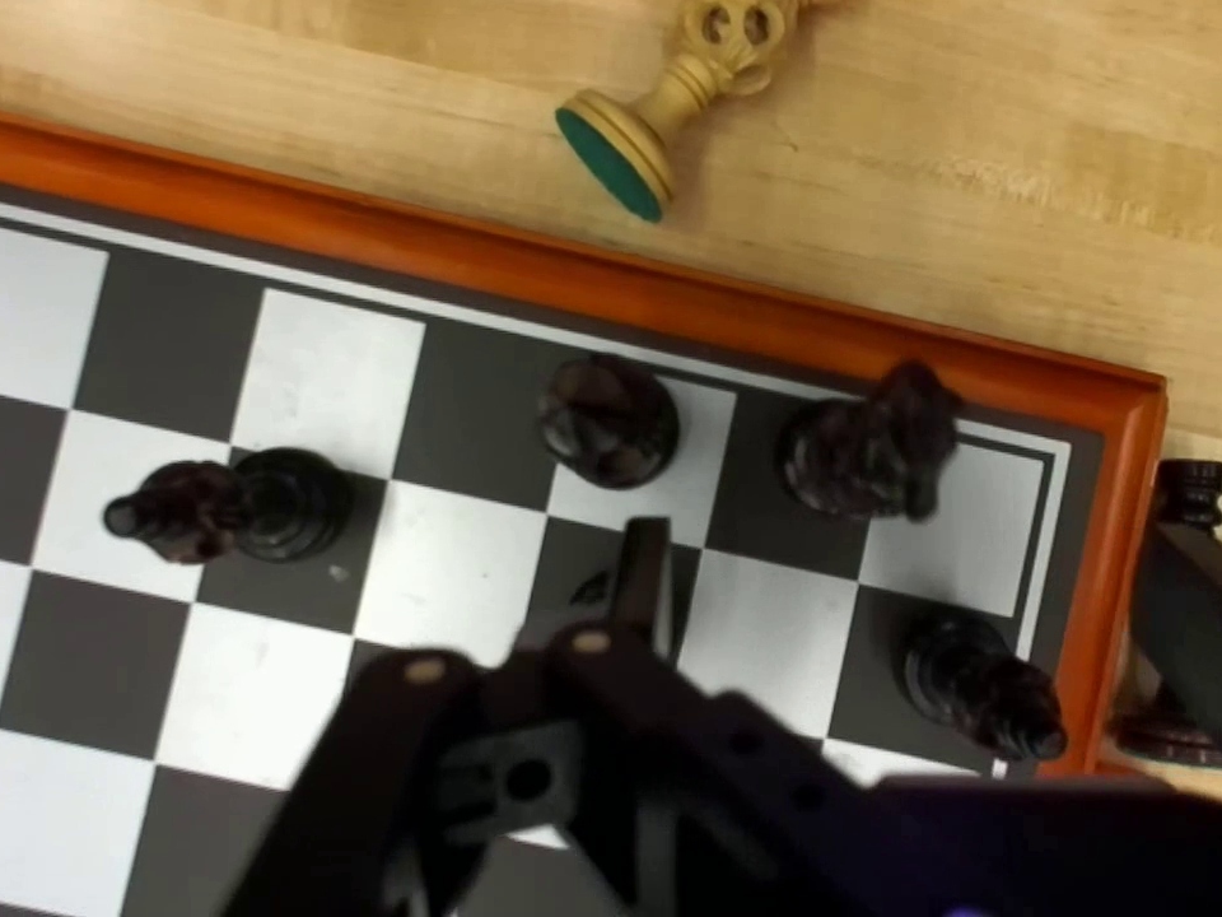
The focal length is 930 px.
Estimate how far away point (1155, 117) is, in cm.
25.8
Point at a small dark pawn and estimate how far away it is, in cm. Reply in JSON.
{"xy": [984, 692], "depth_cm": 18.2}
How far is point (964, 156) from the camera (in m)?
0.26
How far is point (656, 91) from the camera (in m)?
0.23
